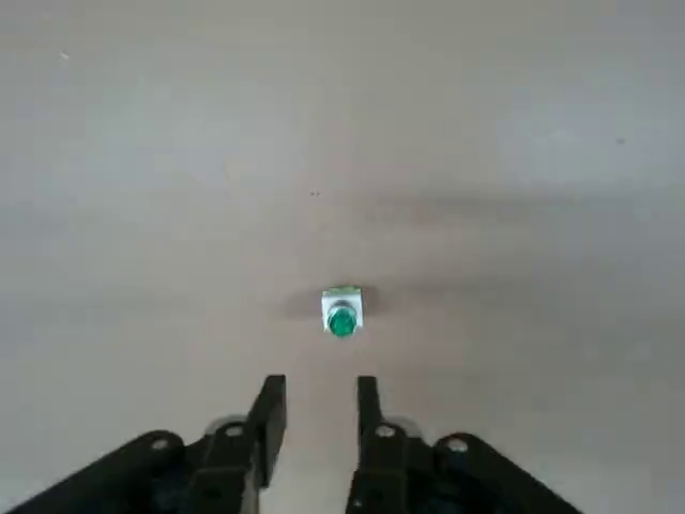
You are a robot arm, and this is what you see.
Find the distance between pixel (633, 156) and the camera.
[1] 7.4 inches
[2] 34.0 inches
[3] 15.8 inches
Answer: [3]
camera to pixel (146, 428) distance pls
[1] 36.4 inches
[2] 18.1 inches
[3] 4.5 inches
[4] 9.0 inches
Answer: [2]
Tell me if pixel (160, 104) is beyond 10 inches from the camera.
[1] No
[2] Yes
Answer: [2]
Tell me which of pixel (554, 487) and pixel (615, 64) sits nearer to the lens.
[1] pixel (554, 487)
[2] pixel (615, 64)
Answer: [2]
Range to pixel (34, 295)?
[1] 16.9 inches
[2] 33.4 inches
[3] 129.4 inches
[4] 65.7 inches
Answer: [1]
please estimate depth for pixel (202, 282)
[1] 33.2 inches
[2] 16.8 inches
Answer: [2]
